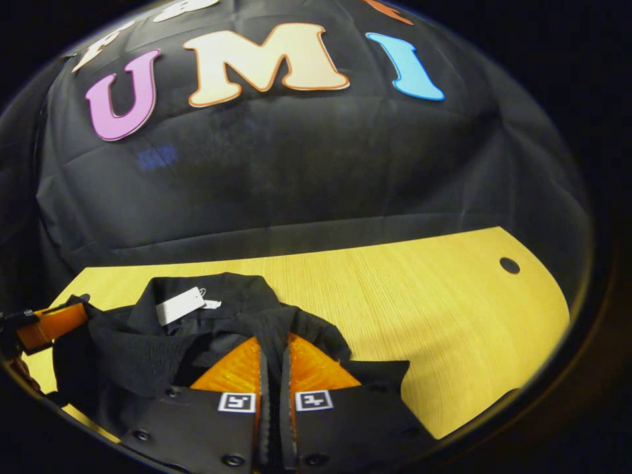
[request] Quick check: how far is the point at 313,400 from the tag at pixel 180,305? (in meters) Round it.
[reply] 0.23
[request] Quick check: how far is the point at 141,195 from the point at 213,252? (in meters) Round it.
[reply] 0.26
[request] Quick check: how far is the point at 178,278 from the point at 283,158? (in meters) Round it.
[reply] 0.34
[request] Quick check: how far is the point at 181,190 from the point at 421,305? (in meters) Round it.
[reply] 0.52
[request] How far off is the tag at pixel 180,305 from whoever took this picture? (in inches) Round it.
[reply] 9
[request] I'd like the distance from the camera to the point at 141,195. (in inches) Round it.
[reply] 16
